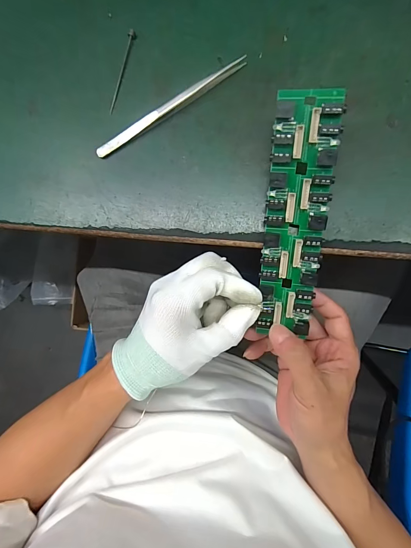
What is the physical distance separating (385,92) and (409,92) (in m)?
0.016

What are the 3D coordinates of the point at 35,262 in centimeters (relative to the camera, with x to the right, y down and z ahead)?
(-46.7, -3.2, 83.2)

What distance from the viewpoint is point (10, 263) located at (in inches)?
31.60

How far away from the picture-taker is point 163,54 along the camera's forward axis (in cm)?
24.8

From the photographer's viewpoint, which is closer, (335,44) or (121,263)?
(335,44)

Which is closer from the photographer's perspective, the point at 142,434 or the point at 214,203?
the point at 214,203

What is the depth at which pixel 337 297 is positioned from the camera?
41.2cm

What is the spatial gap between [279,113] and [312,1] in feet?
0.369

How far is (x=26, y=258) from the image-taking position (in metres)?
0.823

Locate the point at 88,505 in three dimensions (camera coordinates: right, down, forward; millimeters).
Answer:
(-97, 192, 252)

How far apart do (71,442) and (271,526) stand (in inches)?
7.21

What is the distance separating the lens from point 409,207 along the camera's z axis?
223 millimetres

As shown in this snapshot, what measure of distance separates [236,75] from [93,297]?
33.9cm

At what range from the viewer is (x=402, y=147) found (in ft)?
0.734

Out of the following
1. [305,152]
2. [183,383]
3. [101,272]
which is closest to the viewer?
[305,152]

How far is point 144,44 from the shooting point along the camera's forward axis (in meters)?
0.251

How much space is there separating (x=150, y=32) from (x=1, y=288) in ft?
2.427

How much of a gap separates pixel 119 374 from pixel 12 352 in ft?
3.470

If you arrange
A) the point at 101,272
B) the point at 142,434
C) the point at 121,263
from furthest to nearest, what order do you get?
the point at 121,263 > the point at 101,272 > the point at 142,434

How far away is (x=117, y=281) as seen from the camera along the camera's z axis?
42.8 cm

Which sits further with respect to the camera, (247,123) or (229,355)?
(229,355)

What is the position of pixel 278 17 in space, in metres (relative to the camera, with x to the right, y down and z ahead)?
(0.056, -0.199, 0.236)

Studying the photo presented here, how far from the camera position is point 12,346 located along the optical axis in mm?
1080
